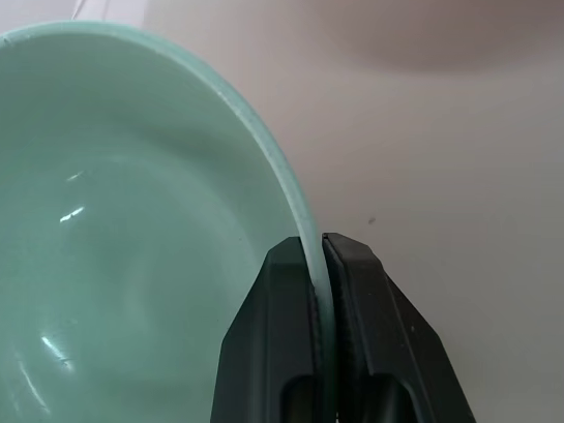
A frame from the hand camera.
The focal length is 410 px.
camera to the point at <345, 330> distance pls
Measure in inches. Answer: I'd say 2.6 inches.
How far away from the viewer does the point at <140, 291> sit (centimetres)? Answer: The depth is 12.9 centimetres.
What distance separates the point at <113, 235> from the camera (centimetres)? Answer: Around 13.1 centimetres.
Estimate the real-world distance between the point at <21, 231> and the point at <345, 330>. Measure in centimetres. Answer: Estimated: 12.0 centimetres.
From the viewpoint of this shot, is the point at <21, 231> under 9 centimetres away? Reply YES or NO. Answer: NO
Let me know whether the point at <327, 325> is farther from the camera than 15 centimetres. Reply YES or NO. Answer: NO
